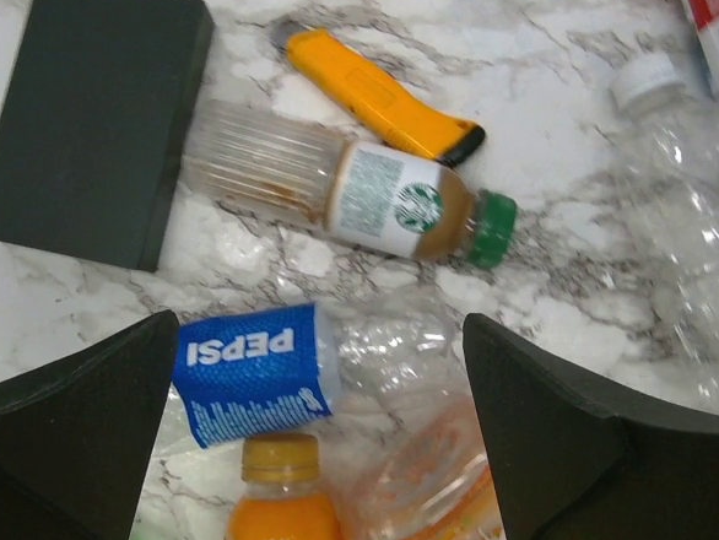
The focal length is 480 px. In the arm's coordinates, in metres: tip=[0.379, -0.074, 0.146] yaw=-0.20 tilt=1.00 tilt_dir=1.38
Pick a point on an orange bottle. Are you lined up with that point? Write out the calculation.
Orange bottle: pixel (284, 514)
Where the gripper would land if it went straight down: (327, 325)
Offset right in the picture: about -0.020 m
Offset up in the picture: about -0.089 m
Picture right, in the arm's axes = (cos(yaw), sin(yaw)) = (cos(-0.20), sin(-0.20)) = (0.980, -0.199)
Picture up, in the arm's axes = (-sin(yaw), cos(yaw)) = (0.199, 0.980)
Move = offset right * picture right + offset up * picture up = -0.020 * (0.980, -0.199) + (-0.089) * (0.199, 0.980) = (-0.037, -0.083) m
Goal = tip + move = (0.379, -0.074) + (-0.037, -0.083) = (0.342, -0.157) m
Length of the move = sqrt((-0.037)^2 + (-0.083)^2) = 0.091 m
Lined up (within 0.02 m)? 0.091 >= 0.02, so no
